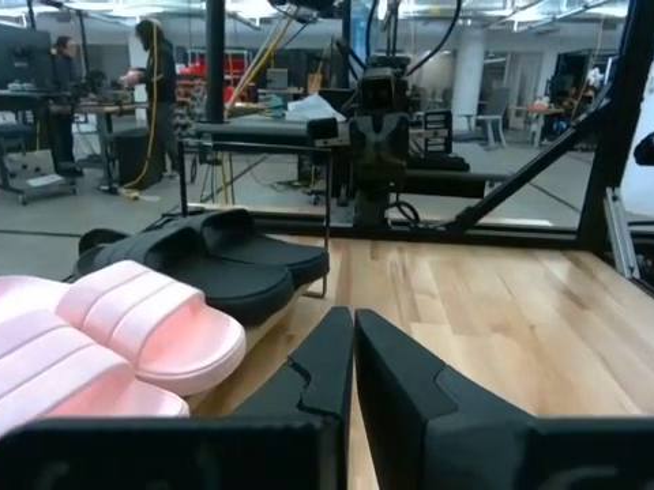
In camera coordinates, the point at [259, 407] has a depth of 60 millimetres.
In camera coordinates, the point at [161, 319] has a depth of 278 millimetres.
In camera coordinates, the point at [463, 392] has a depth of 65 millimetres.
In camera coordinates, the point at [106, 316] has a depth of 271 millimetres.
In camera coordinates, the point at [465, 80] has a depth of 3917 millimetres.
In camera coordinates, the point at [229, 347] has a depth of 291 millimetres.
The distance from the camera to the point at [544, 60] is 3883 millimetres.
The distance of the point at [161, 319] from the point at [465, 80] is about 4146 millimetres.
